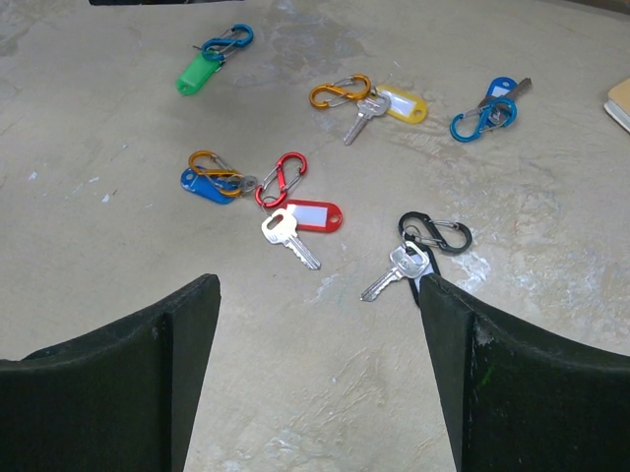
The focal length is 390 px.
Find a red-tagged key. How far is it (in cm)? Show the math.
Location: (322, 216)
Opposite edges: (308, 231), (311, 200)
Apparent span = √((311 − 308)² + (231 − 200)²) = 31 px
Actual span ≈ 2.3 cm
Distance = focal length × actual span / apparent span = 390 × 2.3 / 31 = 28.9 cm
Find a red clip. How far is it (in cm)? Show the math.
Location: (279, 172)
Opposite edges: (261, 205), (301, 154)
Apparent span = √((301 − 261)² + (205 − 154)²) = 65 px
Actual span ≈ 5.2 cm
Distance = focal length × actual span / apparent span = 390 × 5.2 / 65 = 31.2 cm
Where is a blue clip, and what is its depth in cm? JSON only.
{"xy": [215, 48], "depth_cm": 34.2}
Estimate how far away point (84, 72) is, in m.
0.35
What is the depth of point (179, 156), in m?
0.31
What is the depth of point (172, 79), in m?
0.34
